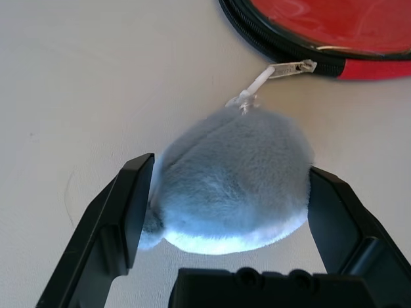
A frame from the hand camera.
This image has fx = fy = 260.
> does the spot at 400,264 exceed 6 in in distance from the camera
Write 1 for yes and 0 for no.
0
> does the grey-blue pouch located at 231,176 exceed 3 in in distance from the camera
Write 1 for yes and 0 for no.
1
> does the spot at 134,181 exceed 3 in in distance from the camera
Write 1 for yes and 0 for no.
1
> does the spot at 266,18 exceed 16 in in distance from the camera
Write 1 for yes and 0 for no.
0
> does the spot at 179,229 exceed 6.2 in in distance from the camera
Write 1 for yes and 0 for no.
0
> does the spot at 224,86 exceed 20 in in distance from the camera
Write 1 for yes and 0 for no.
0
